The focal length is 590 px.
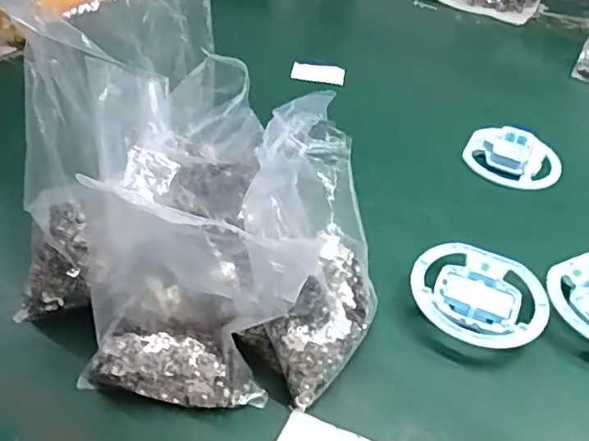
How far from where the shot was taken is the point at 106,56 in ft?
1.260

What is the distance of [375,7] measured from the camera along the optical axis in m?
1.012

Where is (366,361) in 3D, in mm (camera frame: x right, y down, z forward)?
(54, 105, 441)

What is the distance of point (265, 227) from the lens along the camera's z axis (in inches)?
13.90

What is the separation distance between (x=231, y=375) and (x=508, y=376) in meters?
0.207

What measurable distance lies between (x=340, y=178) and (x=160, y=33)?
0.565ft

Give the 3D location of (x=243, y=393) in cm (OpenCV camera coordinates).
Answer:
(-3.5, 11.9, 40.4)

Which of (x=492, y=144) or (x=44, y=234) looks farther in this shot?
(x=492, y=144)

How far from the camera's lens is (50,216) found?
416 millimetres

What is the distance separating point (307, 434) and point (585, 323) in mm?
240

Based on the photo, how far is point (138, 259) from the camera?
41.6cm

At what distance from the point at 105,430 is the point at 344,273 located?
0.196m

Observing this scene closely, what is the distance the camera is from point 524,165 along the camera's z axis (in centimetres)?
62.6

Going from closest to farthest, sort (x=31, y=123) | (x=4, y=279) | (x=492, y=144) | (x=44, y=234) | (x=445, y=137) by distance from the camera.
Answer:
(x=31, y=123) → (x=44, y=234) → (x=4, y=279) → (x=492, y=144) → (x=445, y=137)

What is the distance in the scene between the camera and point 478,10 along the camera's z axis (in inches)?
38.66

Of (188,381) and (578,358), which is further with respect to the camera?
(578,358)

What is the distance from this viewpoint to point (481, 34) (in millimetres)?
953

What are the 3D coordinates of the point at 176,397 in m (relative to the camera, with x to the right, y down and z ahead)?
(-0.079, 0.118, 0.393)

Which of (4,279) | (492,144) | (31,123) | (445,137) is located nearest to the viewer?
(31,123)

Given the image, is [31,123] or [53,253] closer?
[31,123]

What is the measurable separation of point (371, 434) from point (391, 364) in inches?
2.47

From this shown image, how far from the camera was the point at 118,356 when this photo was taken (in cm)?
40.3

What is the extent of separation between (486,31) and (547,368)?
2.193 feet
